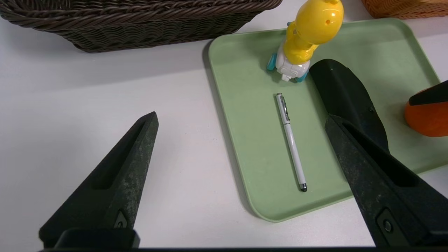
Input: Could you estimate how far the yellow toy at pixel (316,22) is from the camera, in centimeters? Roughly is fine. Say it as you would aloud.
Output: Twenty-five centimetres
